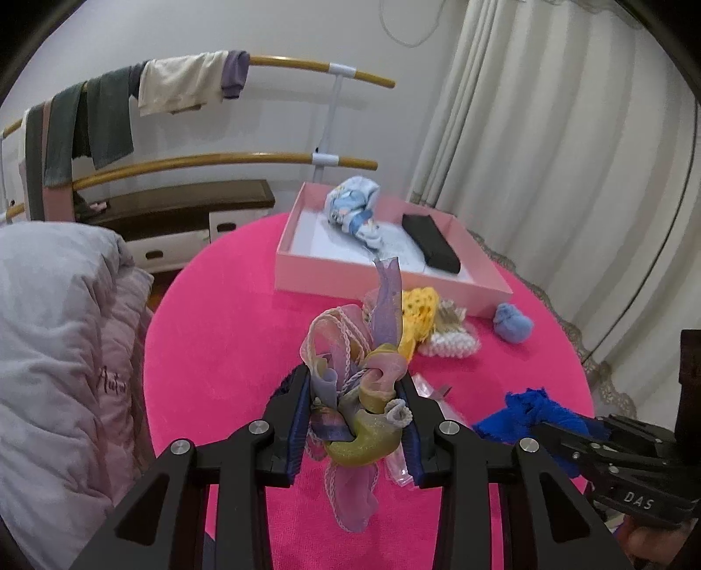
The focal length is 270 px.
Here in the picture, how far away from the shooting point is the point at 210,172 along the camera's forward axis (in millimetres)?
1278

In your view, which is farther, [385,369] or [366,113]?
[366,113]

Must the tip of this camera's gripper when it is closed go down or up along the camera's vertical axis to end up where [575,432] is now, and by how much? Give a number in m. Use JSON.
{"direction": "down", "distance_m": 0.042}

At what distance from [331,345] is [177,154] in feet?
5.342

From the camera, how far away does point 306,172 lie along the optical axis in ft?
5.060

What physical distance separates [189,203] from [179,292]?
1087 mm

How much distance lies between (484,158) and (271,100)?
1.199 m

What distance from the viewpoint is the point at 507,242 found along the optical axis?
1256 mm

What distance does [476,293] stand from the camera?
349 mm

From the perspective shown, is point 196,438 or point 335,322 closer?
point 335,322

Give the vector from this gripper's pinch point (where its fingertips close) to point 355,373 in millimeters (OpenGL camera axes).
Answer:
(0, 6, 17)

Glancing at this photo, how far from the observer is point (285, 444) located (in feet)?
0.237

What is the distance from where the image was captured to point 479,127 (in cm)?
120.4

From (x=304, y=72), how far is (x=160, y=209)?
1042 millimetres

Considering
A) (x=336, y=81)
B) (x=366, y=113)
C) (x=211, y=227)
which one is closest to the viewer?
(x=336, y=81)

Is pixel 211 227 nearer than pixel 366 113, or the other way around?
pixel 211 227

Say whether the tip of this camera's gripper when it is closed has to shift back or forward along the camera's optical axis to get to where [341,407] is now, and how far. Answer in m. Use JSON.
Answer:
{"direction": "back", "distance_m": 0.026}

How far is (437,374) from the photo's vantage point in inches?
11.53

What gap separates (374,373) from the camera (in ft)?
0.356

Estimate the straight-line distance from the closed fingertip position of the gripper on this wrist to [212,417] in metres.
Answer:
0.155

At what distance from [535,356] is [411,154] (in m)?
1.846

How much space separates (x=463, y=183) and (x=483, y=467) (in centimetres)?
168.5

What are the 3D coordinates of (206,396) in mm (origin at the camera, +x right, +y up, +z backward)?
(-134, -81, -214)

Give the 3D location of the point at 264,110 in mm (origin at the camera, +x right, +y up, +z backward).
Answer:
(-496, 1068, -1177)

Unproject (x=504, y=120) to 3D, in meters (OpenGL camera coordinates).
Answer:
(0.775, 0.962, -1.037)

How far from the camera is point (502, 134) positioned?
1.086 meters

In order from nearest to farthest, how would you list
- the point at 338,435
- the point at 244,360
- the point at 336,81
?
the point at 338,435 < the point at 244,360 < the point at 336,81
